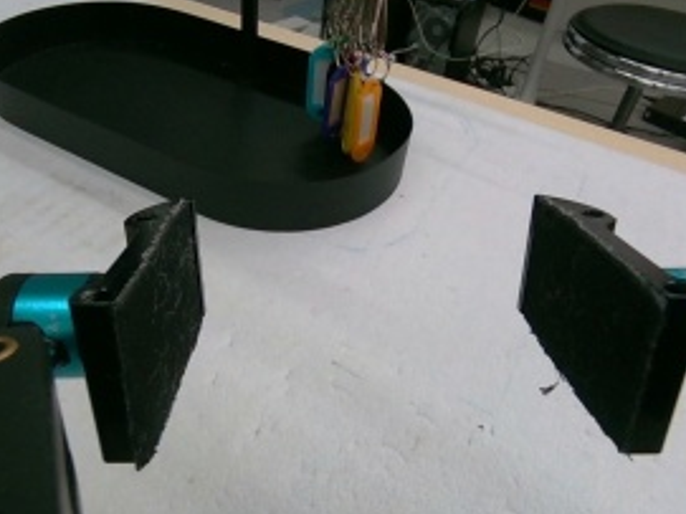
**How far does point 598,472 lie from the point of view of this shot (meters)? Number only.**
0.199

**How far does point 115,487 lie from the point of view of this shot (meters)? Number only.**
0.174

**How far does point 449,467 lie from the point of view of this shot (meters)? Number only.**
0.193

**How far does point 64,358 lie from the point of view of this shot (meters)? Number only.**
0.081

